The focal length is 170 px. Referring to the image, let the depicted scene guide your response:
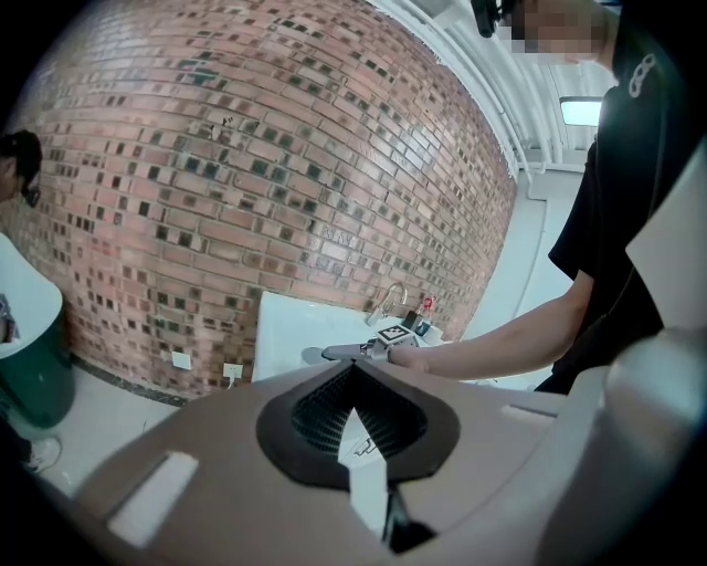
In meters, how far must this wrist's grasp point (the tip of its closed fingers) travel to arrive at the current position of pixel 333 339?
0.511

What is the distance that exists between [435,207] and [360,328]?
2.462 feet

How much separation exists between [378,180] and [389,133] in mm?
231

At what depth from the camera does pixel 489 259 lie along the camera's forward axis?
1.337 meters

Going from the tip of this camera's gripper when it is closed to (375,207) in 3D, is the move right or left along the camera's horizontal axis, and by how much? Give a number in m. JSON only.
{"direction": "right", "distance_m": 0.079}

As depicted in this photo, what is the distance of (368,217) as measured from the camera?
0.672m

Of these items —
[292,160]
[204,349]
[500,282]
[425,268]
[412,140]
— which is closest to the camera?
[292,160]

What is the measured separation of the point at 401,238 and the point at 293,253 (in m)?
0.504

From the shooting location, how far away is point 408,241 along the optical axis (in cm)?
80.9

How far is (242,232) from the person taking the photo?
490 mm

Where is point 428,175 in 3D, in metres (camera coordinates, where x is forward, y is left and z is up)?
(0.728, -0.374, 0.533)

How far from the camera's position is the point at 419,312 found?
92.9 centimetres

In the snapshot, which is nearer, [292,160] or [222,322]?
[292,160]

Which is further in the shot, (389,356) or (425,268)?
(425,268)

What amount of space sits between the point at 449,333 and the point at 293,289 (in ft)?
4.730

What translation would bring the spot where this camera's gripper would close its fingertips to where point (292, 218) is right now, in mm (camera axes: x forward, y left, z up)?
(437, 226, 270)

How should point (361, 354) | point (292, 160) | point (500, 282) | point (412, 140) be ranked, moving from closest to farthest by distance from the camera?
point (361, 354)
point (292, 160)
point (412, 140)
point (500, 282)

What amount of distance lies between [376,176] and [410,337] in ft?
2.058

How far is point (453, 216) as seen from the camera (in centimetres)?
90.6

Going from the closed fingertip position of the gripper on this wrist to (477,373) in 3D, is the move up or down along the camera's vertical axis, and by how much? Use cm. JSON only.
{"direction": "down", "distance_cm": 9.7}

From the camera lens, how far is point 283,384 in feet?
0.237

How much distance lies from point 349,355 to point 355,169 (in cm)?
63.5

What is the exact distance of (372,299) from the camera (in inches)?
32.82

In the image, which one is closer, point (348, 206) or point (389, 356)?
point (389, 356)

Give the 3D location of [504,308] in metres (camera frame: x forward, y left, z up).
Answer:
(1.297, -1.464, -0.284)

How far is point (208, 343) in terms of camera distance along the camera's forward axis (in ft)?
1.773

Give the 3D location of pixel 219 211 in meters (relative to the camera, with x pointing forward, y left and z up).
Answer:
(0.434, 0.439, 0.222)
